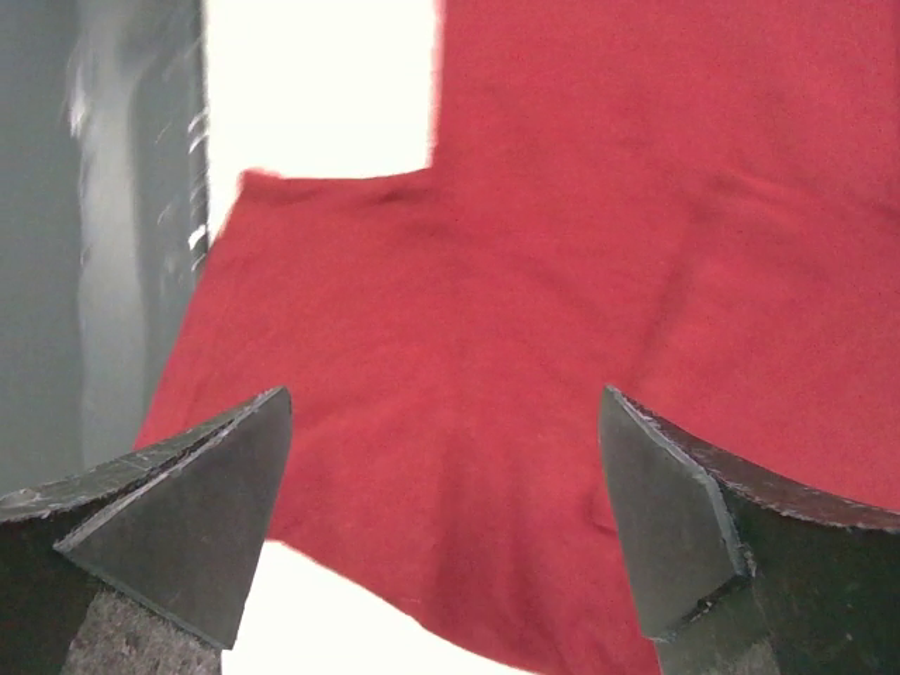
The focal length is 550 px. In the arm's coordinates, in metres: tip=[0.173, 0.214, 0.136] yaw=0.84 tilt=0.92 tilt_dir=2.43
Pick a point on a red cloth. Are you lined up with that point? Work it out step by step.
Red cloth: at (654, 210)
Spot straight below the gripper: (461, 383)
Gap right in the image ≈ 0.097 m
Gap up in the image ≈ 0.085 m
Image right, in the arm's axes = (cos(yaw), sin(yaw)) = (cos(0.84), sin(0.84)) = (0.667, 0.745)
Image up, in the arm's axes = (-sin(yaw), cos(yaw)) = (-0.745, 0.667)
Move = gap right · image right + gap up · image up = 0.097 · (0.667, 0.745) + 0.085 · (-0.745, 0.667) = (0.001, 0.129) m
Goal = tip + move = (0.173, 0.214) + (0.001, 0.129) = (0.174, 0.343) m
Distance to move = √(0.001² + 0.129²) = 0.129 m
Lined up (within 0.02 m)? 0.129 ≥ 0.02, so no
